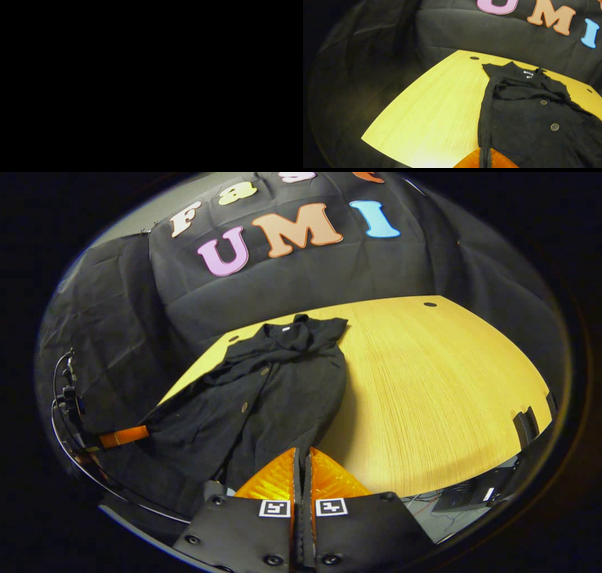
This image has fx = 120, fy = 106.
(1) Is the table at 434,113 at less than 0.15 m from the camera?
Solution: No.
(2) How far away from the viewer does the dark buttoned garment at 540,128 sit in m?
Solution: 0.202 m.
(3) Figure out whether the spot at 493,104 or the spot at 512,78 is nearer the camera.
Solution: The spot at 493,104.
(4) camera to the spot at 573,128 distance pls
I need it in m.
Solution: 0.168 m.
